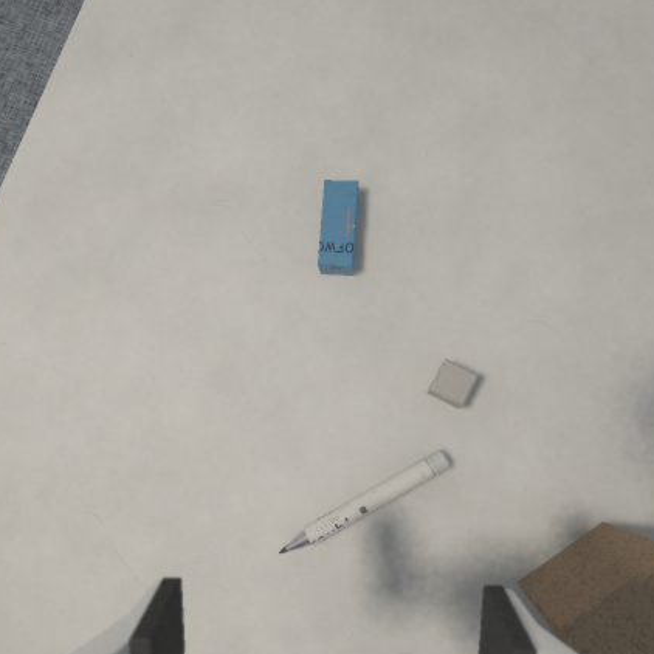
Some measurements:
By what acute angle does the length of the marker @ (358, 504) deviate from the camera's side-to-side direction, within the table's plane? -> 30°.
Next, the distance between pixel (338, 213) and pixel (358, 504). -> 18.1 cm.
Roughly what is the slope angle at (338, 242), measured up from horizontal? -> 0°.
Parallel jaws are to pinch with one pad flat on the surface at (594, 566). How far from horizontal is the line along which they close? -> 0°.
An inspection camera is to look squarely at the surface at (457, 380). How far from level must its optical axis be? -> 90°.
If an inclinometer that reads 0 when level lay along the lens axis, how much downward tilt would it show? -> 78°.
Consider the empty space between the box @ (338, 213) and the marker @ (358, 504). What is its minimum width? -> 12.4 cm.
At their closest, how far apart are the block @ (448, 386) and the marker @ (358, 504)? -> 2.8 cm.
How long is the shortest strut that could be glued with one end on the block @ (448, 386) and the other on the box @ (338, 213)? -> 8.0 cm.
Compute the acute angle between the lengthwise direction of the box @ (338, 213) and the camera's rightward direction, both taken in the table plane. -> 86°.
